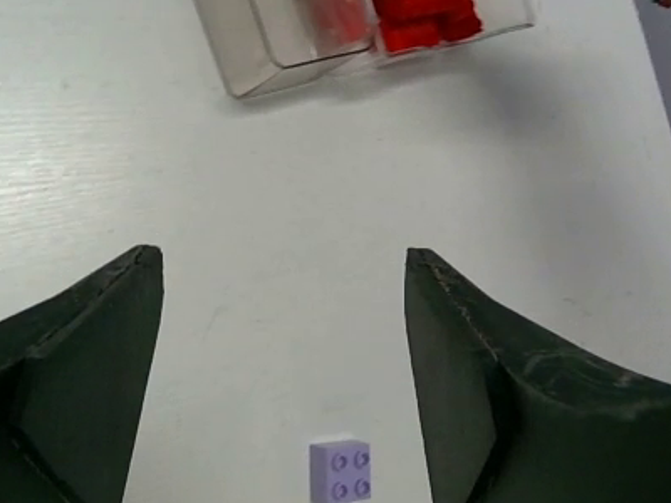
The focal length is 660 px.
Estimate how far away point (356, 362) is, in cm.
42.8
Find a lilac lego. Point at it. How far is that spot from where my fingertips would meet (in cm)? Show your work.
Where the fingertips would meet: at (280, 261), depth ~ 14.9 cm
Lilac lego: at (338, 465), depth ~ 38.5 cm
Forward = object depth - fingertip depth = 38.5 - 14.9 = 23.6 cm
Right of the fingertips ~ 2.5 cm
Down from the fingertips ~ 14.6 cm
Straight-line distance = sqrt(forward**2 + right**2 + down**2) = sqrt(23.6**2 + 2.5**2 + 14.6**2) = 27.9 cm
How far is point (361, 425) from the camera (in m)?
0.421
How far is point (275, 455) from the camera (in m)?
0.386
